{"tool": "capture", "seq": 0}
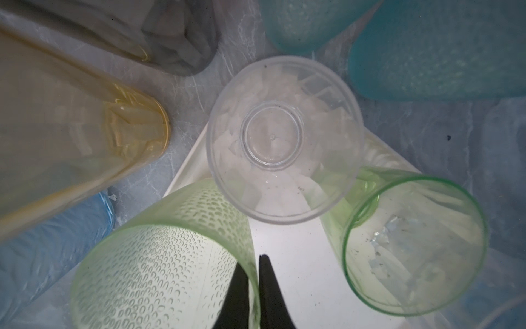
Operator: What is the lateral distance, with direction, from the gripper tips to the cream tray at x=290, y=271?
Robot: 0.036 meters right.
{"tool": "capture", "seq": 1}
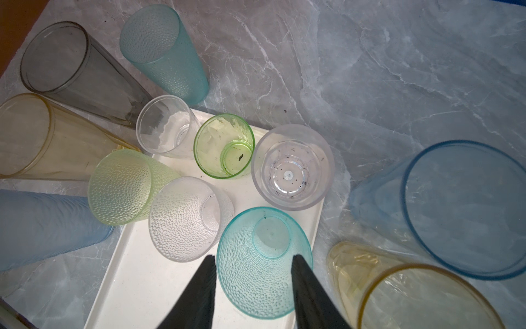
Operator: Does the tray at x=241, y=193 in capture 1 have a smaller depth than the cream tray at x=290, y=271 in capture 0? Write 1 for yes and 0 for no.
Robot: 0
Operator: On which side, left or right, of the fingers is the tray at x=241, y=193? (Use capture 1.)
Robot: Left.
